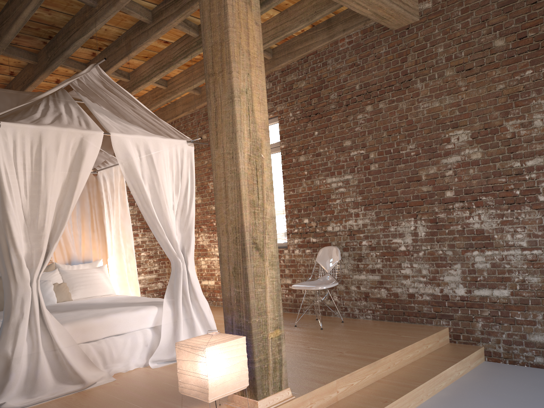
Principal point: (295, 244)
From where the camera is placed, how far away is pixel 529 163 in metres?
4.21

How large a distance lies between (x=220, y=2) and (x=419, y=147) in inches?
107

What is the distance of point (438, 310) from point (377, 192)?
1455 mm

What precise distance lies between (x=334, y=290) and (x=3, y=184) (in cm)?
371

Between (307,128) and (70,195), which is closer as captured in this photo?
(70,195)

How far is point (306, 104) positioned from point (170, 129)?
201 centimetres

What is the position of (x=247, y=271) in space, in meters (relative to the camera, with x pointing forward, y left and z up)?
(2.94, 0.30, -0.17)

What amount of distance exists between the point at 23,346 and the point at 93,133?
1.78m

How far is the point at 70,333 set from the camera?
3.91 metres

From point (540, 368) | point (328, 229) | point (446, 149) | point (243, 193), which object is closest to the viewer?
point (243, 193)

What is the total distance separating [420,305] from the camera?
5.05m

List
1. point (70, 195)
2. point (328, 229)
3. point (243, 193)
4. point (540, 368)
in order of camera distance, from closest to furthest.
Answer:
point (243, 193) < point (70, 195) < point (540, 368) < point (328, 229)

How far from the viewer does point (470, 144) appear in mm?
4558

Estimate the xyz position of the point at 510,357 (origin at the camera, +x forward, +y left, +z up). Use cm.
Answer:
(445, -205, -107)

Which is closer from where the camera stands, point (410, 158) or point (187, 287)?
point (187, 287)

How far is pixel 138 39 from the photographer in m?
5.11

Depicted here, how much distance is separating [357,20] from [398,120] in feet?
4.14

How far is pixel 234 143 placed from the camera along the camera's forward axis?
293 cm

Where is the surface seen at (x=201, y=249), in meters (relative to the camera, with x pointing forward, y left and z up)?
(7.67, 1.53, -0.09)

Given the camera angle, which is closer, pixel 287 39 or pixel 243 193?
pixel 243 193

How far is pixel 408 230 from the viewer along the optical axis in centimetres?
508

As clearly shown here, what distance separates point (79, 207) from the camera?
609 centimetres

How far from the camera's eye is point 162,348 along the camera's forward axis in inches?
171
